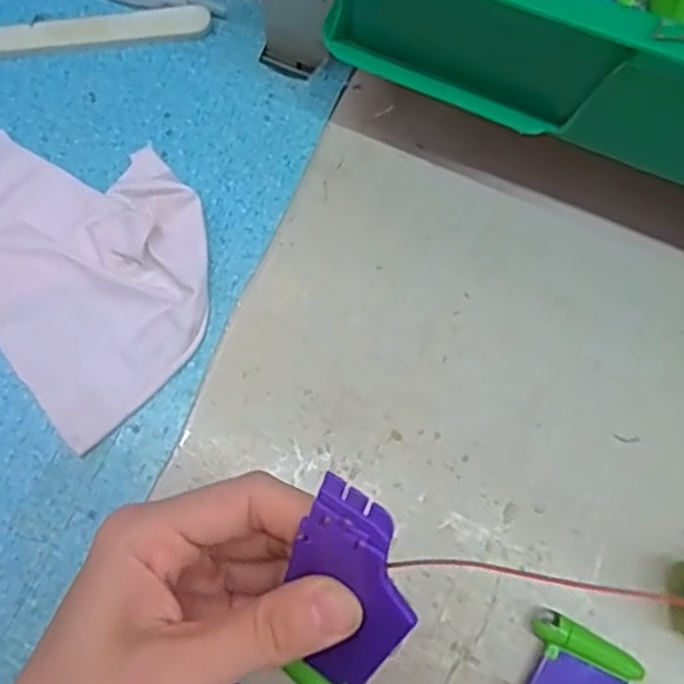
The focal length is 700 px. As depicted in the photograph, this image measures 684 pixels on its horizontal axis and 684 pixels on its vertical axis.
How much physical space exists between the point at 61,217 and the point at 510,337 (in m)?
0.239

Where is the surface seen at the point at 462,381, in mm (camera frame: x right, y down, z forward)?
(56, 17, 357)

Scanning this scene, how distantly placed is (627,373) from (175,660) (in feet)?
0.848

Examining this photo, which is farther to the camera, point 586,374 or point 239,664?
point 586,374

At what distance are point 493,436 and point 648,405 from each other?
74 millimetres

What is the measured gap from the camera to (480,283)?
1.213 ft

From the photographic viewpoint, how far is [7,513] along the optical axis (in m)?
0.319

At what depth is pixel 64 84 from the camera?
14.94 inches

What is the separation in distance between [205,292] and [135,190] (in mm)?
71

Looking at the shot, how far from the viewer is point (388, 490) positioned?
0.341 metres

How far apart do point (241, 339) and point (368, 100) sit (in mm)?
155

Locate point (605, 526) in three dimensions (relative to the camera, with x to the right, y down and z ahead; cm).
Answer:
(11.4, 8.0, 34.6)

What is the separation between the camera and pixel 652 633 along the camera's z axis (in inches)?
13.18

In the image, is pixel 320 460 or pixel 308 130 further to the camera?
pixel 308 130

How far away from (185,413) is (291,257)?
0.322 ft

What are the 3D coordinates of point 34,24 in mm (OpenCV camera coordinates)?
(-183, -190, 378)

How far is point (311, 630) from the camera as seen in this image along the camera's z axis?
207mm

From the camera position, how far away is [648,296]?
0.374m

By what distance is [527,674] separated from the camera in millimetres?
327

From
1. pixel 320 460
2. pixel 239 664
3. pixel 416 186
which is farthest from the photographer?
pixel 416 186

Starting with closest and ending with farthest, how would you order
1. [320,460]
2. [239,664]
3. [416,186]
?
[239,664] < [320,460] < [416,186]

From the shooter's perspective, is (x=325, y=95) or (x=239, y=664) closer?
(x=239, y=664)

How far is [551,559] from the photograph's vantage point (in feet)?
1.111
